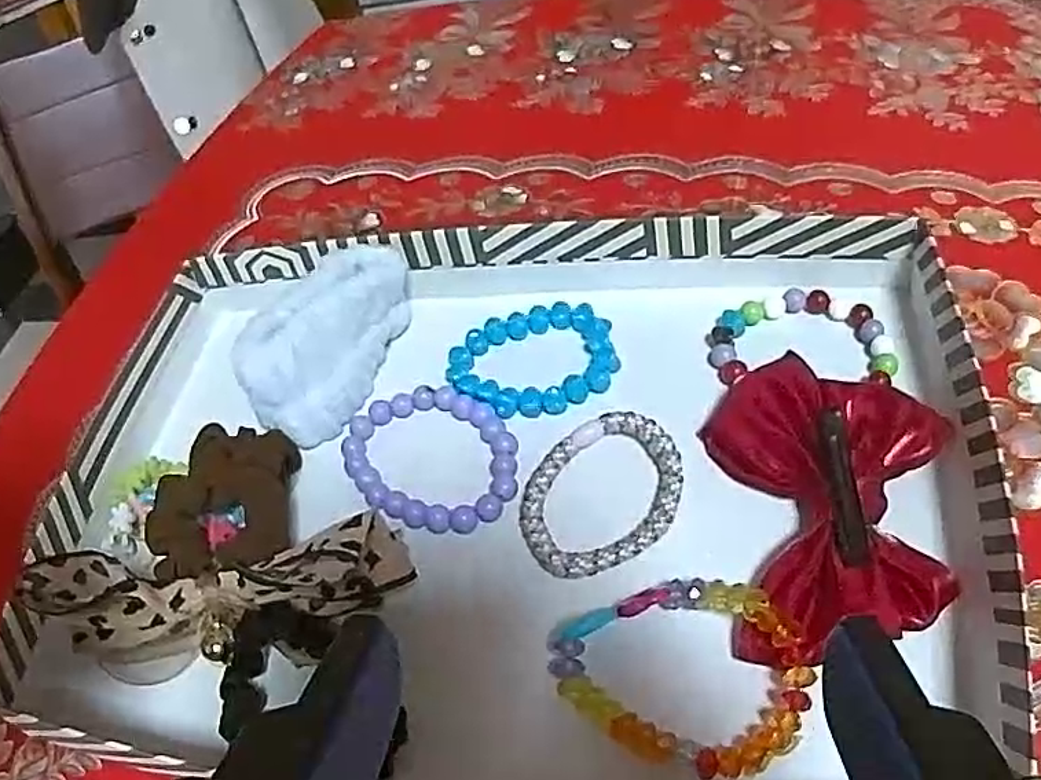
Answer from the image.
Q1. To move the red bow toward the middle of the image, do I slide it left or right?
A1. Left.

Q2. Suppose the picture is rotated 270 degrees counterclockwise. Is the red bow then in the top or bottom half?
A2. Bottom.

Q3. To centre the fluffy pale scrunchie in the photo, should the fluffy pale scrunchie be slid left or right, as seen from the camera?
A3. Right.

